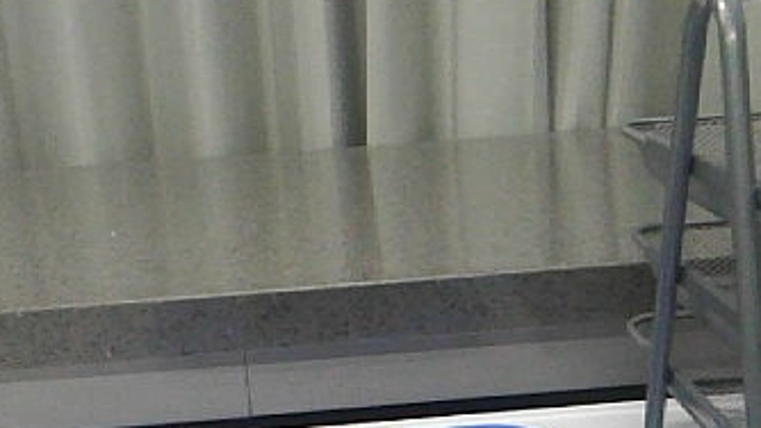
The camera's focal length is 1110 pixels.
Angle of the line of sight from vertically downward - 78°
